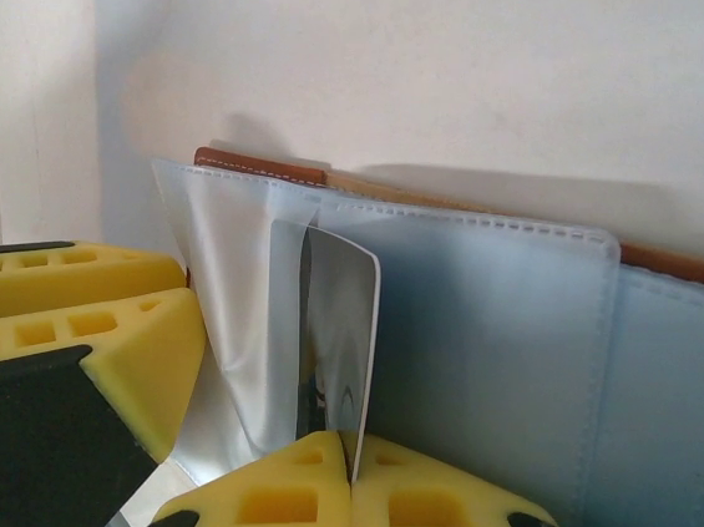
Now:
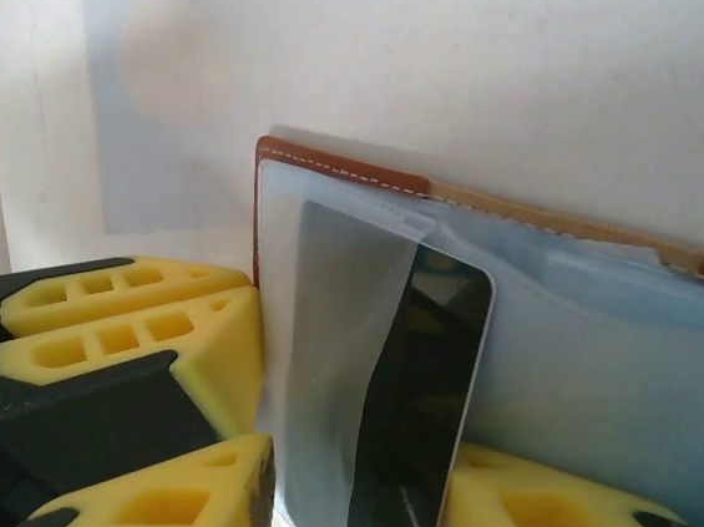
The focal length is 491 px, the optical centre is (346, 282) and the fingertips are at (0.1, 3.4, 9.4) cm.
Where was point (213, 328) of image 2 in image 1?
[137, 326]
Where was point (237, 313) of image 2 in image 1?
[166, 313]
